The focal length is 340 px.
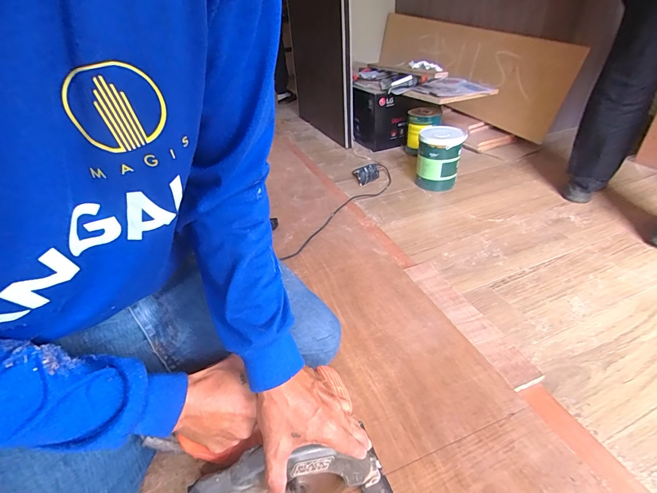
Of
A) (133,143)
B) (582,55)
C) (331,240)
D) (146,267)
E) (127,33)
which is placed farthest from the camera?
(582,55)

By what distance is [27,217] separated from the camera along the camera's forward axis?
21.2 centimetres

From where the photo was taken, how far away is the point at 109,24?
18.5 centimetres

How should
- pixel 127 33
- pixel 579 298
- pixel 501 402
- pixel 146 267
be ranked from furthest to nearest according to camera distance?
pixel 579 298 → pixel 501 402 → pixel 146 267 → pixel 127 33

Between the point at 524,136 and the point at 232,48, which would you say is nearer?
the point at 232,48

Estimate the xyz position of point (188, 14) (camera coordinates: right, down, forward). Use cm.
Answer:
(-8.3, -13.8, 20.3)

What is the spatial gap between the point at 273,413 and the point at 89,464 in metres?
0.26

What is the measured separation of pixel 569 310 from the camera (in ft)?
2.71

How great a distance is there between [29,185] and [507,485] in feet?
2.16

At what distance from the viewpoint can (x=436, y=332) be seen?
0.75 m

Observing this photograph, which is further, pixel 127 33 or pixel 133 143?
pixel 133 143

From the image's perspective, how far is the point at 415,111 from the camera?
1675mm

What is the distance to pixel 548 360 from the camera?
0.73 m

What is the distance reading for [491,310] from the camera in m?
0.86

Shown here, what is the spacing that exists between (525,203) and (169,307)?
4.151 ft

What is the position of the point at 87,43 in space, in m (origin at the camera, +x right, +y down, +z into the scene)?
(-0.131, -0.110, 0.184)

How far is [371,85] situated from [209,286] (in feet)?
5.37

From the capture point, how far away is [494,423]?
576mm

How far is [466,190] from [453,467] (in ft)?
3.77

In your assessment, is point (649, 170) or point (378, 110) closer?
point (649, 170)

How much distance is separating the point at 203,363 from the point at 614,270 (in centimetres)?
106.9

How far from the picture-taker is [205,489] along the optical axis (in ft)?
1.25

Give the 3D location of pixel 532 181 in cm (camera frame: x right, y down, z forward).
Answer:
(85.9, -27.4, 143.5)
